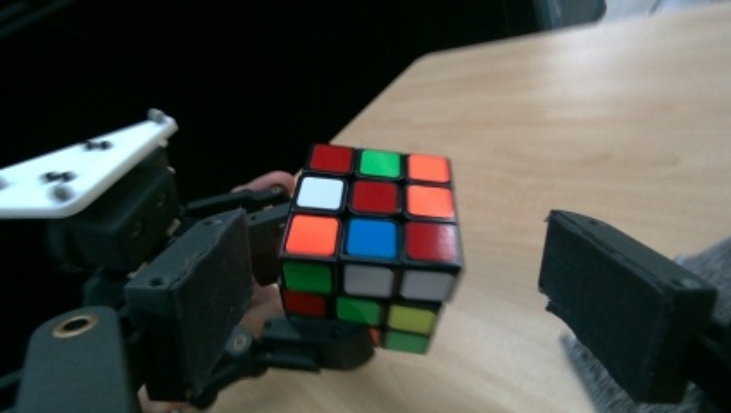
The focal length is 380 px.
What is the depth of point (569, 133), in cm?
33.2
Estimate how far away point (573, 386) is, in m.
0.191
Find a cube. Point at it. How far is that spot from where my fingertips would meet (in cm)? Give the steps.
Where the fingertips would meet: at (394, 228), depth ≈ 11.2 cm
Cube: at (371, 241), depth ≈ 12.0 cm
Forward = object depth - fingertip depth = 12.0 - 11.2 = 0.8 cm
Right of the fingertips ≈ -0.7 cm
Down from the fingertips ≈ 0.5 cm
Total distance = sqrt(forward^2 + right^2 + down^2) = sqrt(0.8^2 + (-0.7)^2 + 0.5^2) = 1.2 cm
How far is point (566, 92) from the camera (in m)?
0.380
